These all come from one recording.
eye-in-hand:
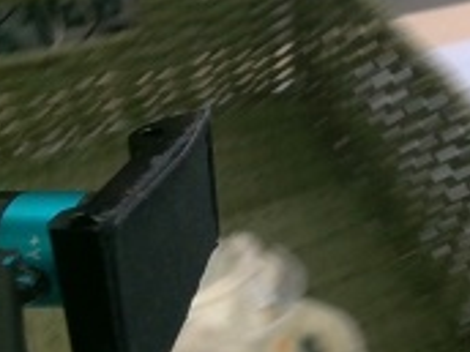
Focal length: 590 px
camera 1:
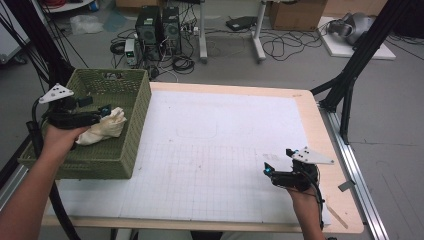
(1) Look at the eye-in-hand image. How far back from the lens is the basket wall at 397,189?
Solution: approximately 27.1 cm
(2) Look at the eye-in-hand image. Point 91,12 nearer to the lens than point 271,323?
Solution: nope
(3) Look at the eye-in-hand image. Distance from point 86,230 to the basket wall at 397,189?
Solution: approximately 22.1 cm
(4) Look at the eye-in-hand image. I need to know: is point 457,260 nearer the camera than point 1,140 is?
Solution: yep
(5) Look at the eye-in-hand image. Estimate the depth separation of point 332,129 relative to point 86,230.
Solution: approximately 26.2 cm
